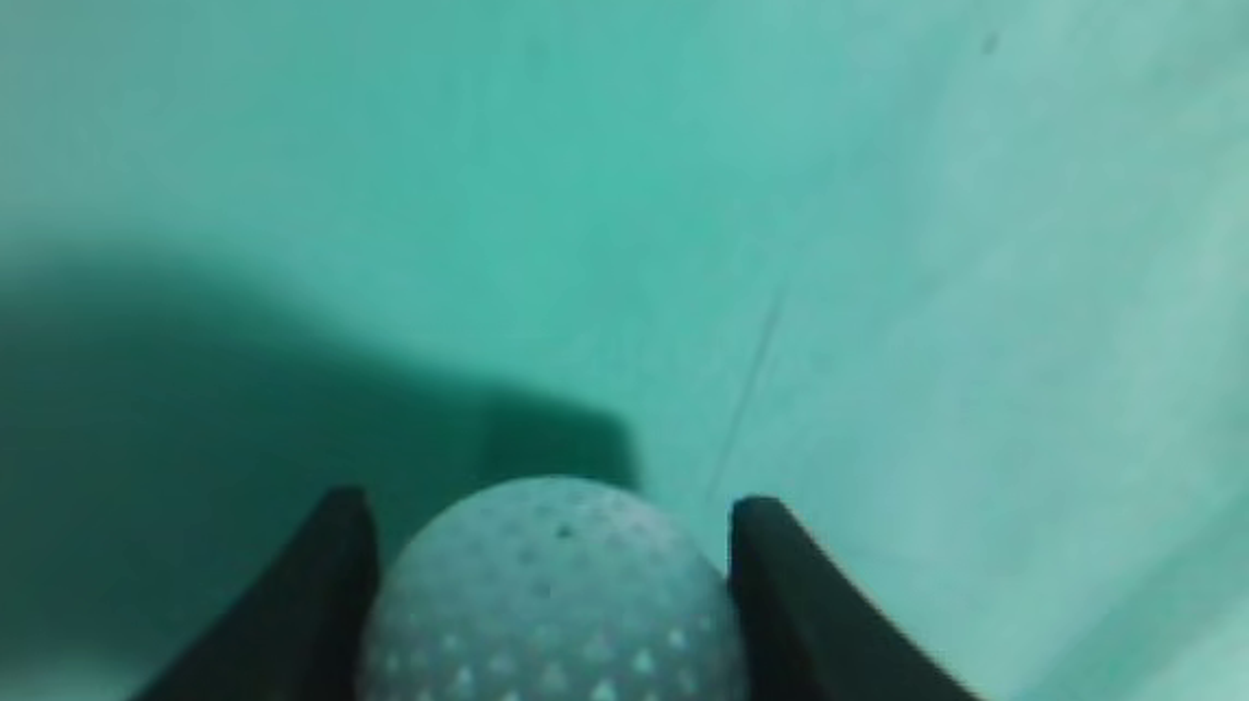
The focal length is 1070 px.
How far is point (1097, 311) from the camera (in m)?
0.14
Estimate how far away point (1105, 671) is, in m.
0.15
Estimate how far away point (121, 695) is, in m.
0.16
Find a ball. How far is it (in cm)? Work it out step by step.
Pixel: (553, 675)
Edges: (363, 649), (743, 649)
Size in pixels = 743 - 363 = 380 px
Actual size ≈ 3.6 cm
Depth = focal length · actual size / size in pixels = 1070 · 3.6 / 380 = 10.1 cm
